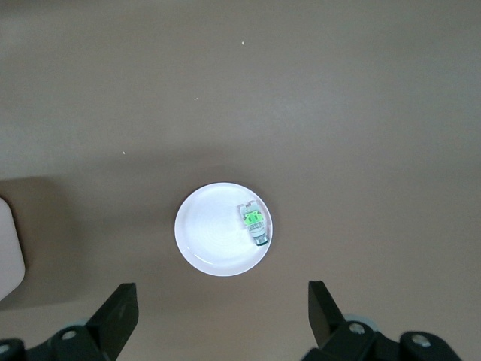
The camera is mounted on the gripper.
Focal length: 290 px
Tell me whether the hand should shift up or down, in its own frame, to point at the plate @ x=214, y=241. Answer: Down.
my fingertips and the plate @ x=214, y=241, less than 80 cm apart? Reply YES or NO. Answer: YES.
